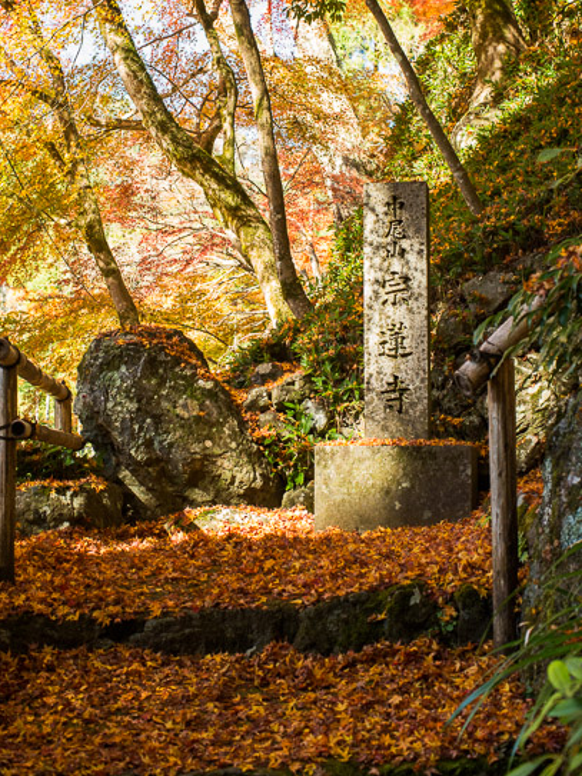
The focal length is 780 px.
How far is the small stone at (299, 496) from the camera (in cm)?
673.0
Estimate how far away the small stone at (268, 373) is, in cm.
791.4
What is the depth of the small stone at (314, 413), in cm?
702.7
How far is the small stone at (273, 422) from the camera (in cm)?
710.9
